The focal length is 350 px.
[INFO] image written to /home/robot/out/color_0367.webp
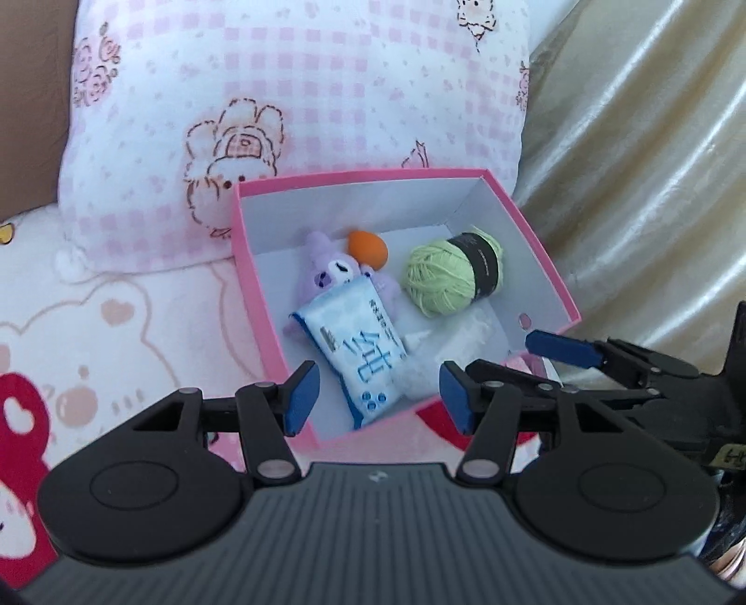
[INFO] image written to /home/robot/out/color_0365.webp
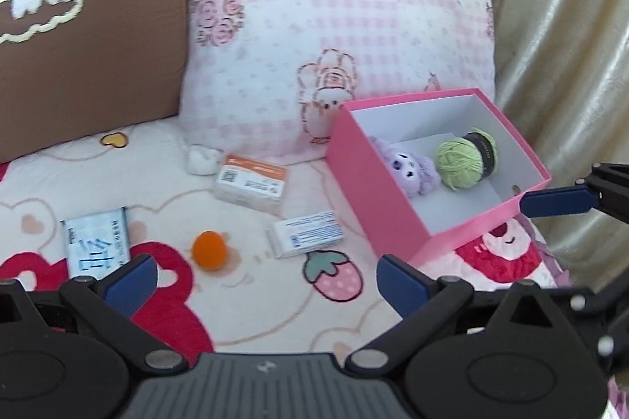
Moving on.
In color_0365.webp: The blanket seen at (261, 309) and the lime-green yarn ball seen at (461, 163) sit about 34.6 cm from each other.
